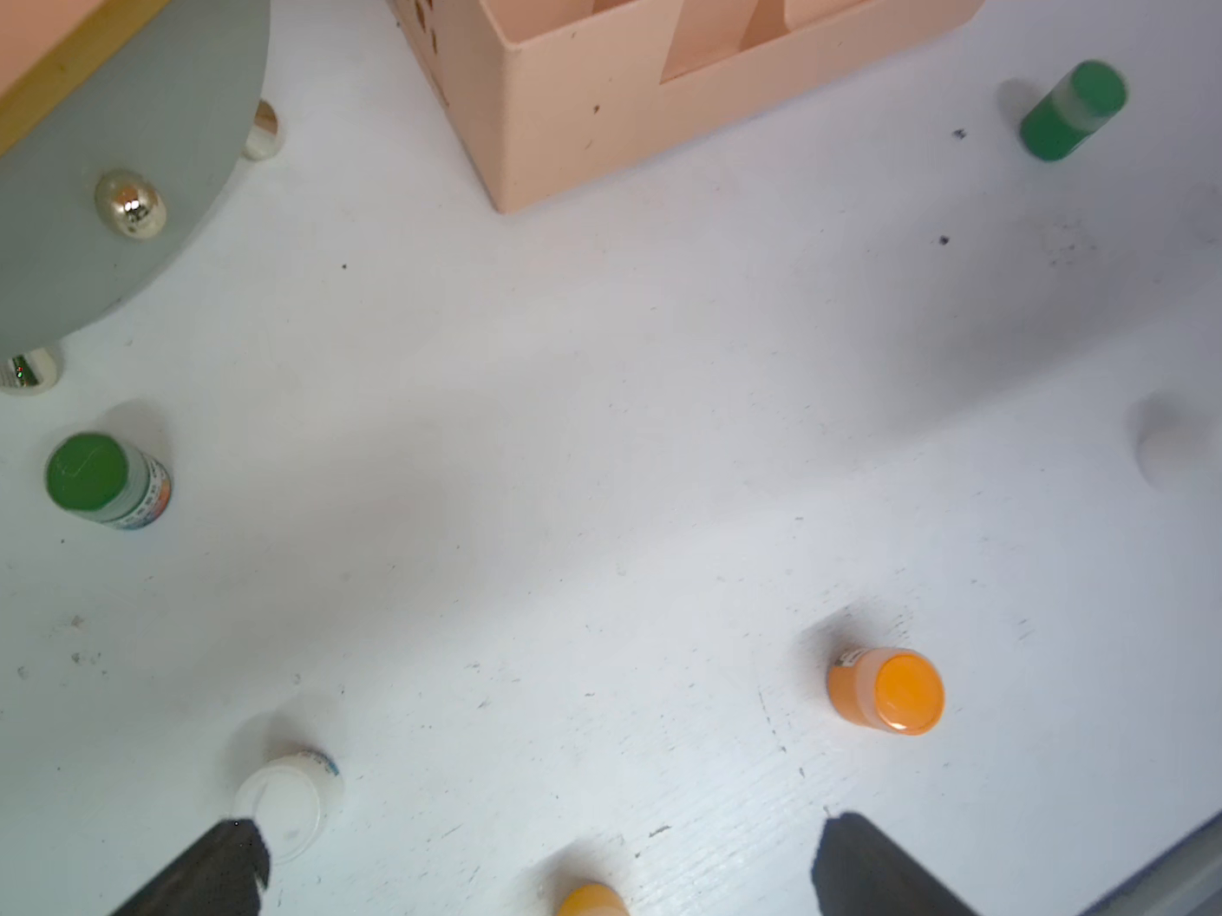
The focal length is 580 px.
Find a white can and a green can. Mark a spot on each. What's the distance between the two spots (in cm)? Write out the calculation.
White can: pixel (290, 799), depth ≈ 22.3 cm
Green can: pixel (103, 478), depth ≈ 23.1 cm
Offset across the image ≈ 13.9 cm
Depth offset = 23.1 - 22.3 = 0.8 cm
Total distance = √(offset across the image² + depth offset²) = √(13.9² + 0.8²) = 13.9 cm
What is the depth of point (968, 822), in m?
0.269
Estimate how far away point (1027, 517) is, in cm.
30.2
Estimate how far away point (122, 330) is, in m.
0.280
